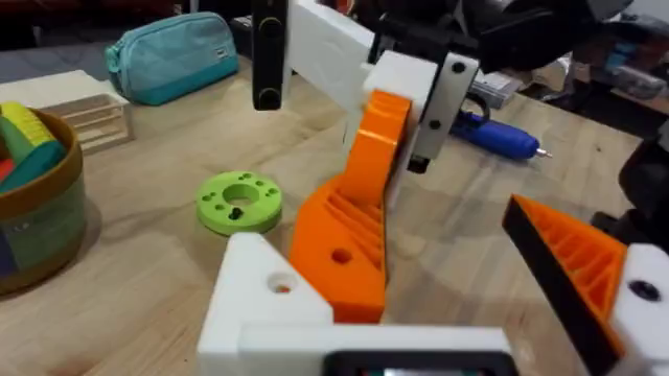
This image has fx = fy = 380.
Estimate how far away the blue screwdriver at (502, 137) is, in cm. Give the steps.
Actual span ~ 4.5 cm
Edges: (497, 153), (507, 125)
Span in the image = sqrt((507 - 497)**2 + (153 - 125)**2) = 30 px
Depth = focal length * actual span / span in the image = 380 * 4.5 / 30 = 57.0 cm
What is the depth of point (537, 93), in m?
1.393
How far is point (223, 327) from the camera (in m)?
0.094
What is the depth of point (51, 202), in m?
0.274
